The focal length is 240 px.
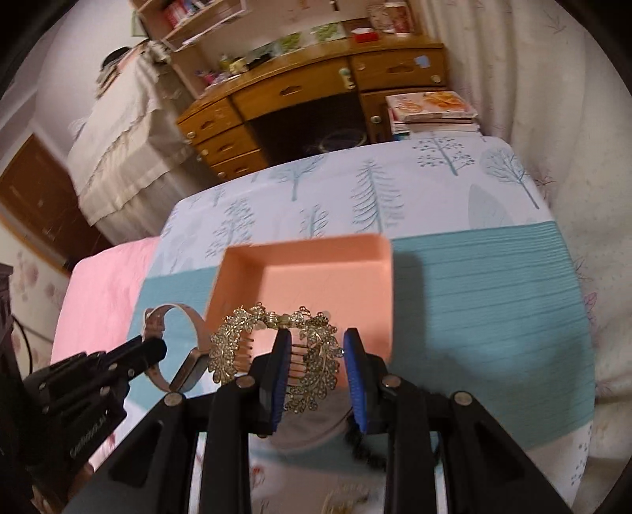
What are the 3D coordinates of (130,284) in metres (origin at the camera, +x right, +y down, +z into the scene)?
(-0.635, 0.043, 0.640)

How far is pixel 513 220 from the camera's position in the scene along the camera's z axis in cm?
20.4

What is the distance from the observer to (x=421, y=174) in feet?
0.910

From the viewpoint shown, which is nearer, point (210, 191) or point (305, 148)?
point (210, 191)

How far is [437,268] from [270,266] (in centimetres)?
18.4

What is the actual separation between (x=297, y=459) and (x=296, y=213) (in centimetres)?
28.9

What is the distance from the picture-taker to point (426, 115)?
50.5 cm

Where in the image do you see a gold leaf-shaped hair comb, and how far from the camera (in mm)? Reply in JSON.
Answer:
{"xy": [233, 344], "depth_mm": 122}

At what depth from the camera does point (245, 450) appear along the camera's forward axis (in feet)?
0.168

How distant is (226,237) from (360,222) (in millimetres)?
200

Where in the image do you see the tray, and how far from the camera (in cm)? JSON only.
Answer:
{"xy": [316, 277], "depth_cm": 25.6}

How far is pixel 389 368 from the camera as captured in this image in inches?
7.51

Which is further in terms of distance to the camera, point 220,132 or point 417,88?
point 220,132

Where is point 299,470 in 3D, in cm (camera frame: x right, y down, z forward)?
(-1.6, 18.3, 16.7)

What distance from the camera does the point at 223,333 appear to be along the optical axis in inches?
4.85

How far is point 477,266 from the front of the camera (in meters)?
0.201

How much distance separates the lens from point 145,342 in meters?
0.135

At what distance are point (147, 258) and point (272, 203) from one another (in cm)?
59.5

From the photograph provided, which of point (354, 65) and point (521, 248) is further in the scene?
point (354, 65)
